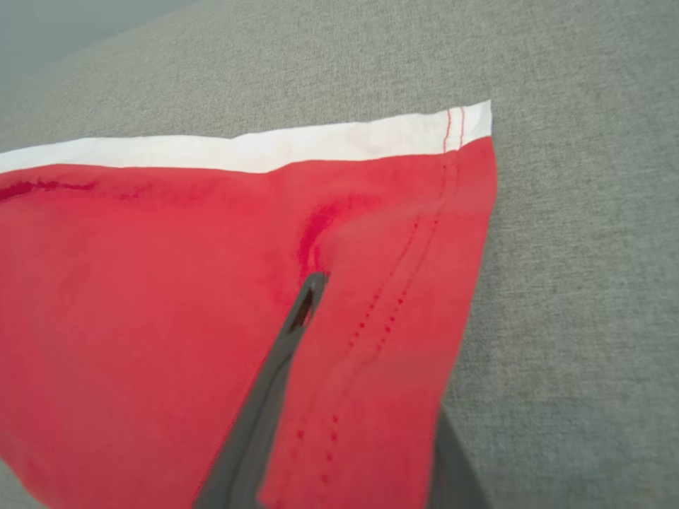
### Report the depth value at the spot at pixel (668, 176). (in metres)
0.123

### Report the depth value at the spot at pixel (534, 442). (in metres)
0.109

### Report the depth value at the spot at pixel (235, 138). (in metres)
0.184

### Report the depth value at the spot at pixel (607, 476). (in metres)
0.101

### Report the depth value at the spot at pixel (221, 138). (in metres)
0.188

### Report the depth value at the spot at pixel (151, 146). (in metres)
0.196

